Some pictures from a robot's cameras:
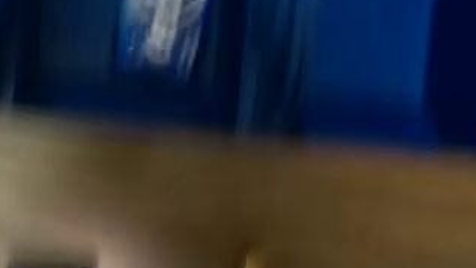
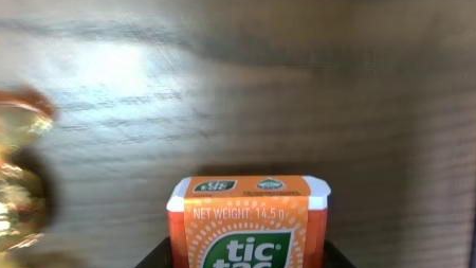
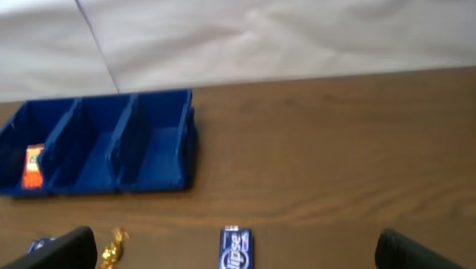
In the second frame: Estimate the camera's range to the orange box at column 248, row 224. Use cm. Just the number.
7.9
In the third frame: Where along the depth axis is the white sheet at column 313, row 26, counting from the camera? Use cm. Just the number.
56.3
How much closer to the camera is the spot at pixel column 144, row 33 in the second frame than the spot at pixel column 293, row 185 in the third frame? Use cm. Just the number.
33.7
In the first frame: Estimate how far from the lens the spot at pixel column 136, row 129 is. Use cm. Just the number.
22.3
